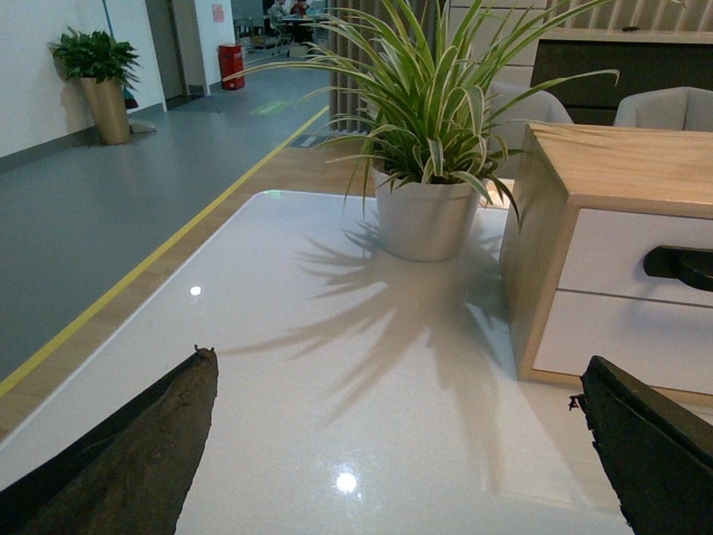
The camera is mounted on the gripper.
Can you tell me which is farther away, point column 150, row 314 or the drawer near column 624, row 251? Tell me briefly.
I think point column 150, row 314.
Let me know the depth of point column 174, row 294. Tell me briefly.
Around 0.599m.
Which is at a greater distance from the camera, point column 467, row 216 or point column 549, row 255? Tell me briefly.
Point column 467, row 216 is further.
Is it more than 0.4m from the camera to point column 465, row 266? Yes or no?
Yes
I'd like the distance from the camera to point column 468, row 48. Tell me briefly.
Somewhere near 0.578m.
How far does point column 352, row 338 lie from the point of view of this shot? Tell me briefly.
That's 0.530m.
Estimate the real-world distance between the drawer near column 624, row 251 and point column 150, row 314. Tell me briefly.
0.525m or so.
